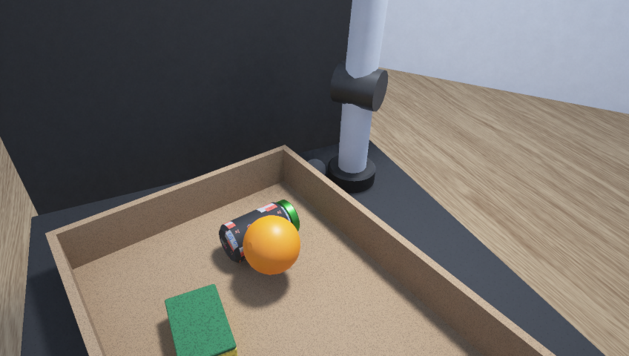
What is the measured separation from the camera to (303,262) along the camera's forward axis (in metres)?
0.650

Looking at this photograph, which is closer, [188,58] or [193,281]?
[193,281]

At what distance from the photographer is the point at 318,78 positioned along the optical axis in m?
0.915

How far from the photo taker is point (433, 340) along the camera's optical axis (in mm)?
547

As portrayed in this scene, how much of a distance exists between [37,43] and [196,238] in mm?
390

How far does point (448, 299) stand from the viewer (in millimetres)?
548

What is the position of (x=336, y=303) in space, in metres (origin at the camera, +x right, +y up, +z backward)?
(0.031, -0.175, -0.590)

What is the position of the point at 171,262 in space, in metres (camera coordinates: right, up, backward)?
(-0.217, -0.129, -0.642)

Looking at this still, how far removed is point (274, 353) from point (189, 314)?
116 mm

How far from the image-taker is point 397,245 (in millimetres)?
596

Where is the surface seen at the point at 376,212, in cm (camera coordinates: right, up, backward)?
(11.0, -6.1, -75.2)

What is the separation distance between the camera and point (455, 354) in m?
0.533

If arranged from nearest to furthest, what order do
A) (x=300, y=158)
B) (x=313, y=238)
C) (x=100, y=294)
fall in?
1. (x=100, y=294)
2. (x=313, y=238)
3. (x=300, y=158)

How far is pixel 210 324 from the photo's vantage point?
1.694 ft

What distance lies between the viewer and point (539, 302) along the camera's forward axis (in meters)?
0.603

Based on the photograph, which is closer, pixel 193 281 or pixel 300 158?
pixel 193 281

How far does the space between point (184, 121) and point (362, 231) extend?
42.2 cm

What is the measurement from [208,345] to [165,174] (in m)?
0.474

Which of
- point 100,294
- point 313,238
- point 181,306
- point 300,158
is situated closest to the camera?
point 181,306

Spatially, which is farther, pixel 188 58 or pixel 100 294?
pixel 188 58

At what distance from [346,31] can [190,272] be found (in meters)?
0.569

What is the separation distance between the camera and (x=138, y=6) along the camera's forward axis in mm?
688

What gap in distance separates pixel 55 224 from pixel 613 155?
2.411m
